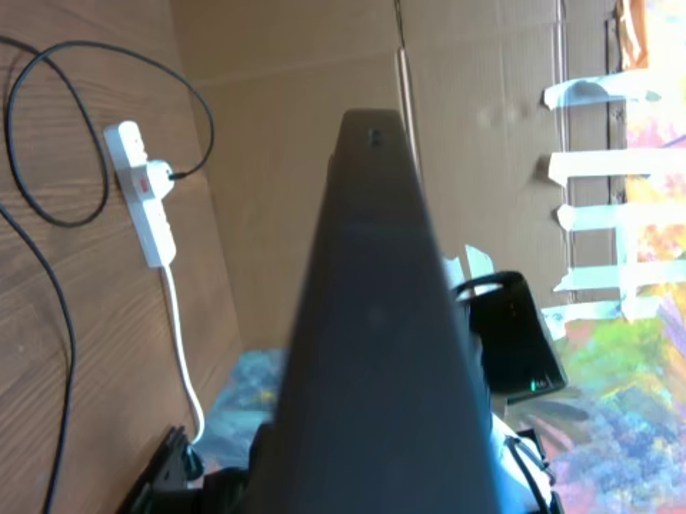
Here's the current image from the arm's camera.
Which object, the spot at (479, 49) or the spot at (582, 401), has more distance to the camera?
spot at (582, 401)
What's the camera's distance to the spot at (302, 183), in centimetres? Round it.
100
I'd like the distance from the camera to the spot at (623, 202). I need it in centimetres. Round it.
100
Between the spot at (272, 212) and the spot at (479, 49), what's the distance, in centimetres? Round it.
54
